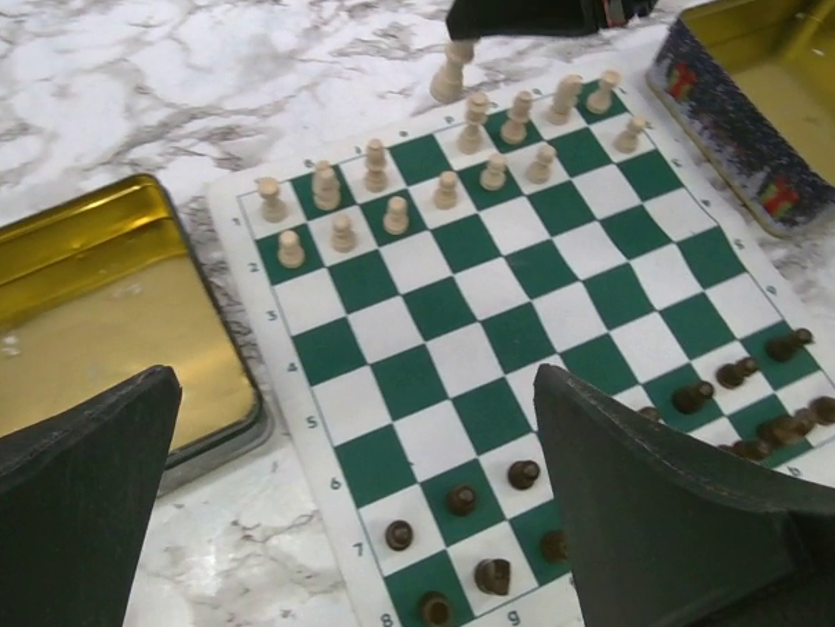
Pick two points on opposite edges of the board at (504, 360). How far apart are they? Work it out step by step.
True size ≈ 33.3 cm
Edges: (292, 440), (768, 261)
Size in pixels = sqrt((768 - 292)^2 + (440 - 261)^2) = 509 px
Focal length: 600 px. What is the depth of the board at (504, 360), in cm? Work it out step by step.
Distance = focal length * true size / size in pixels = 600 * 33.3 / 509 = 39.3 cm
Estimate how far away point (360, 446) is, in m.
0.34
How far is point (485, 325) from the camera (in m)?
0.38
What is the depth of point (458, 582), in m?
0.31
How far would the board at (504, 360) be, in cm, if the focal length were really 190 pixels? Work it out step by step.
Distance = focal length * true size / size in pixels = 190 * 33.3 / 509 = 12.4 cm
